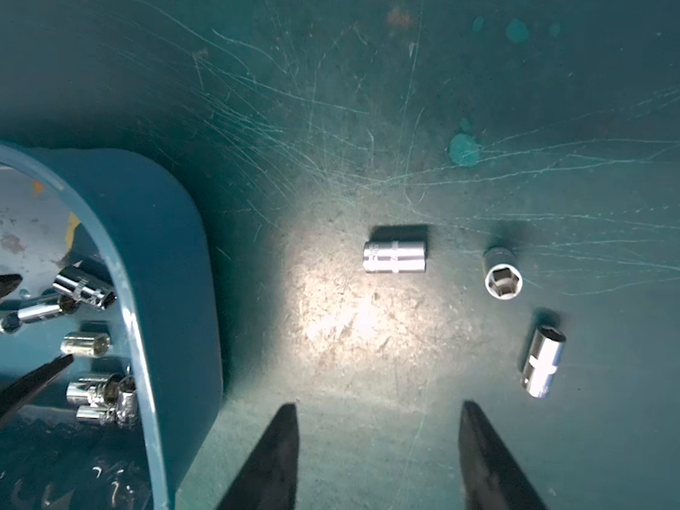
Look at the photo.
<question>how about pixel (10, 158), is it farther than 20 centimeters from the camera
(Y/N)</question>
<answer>N</answer>
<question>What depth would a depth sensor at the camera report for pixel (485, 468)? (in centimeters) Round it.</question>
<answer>approx. 8 centimeters</answer>
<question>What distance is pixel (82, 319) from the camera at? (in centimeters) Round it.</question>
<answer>approx. 23 centimeters</answer>
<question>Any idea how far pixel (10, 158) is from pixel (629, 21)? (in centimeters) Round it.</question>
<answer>approx. 21 centimeters</answer>
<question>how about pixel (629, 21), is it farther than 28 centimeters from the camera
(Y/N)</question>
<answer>N</answer>
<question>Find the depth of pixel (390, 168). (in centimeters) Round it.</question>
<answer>approx. 17 centimeters</answer>
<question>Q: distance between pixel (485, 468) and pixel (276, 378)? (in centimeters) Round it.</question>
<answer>approx. 15 centimeters</answer>
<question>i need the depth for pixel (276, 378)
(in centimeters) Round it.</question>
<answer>approx. 21 centimeters</answer>
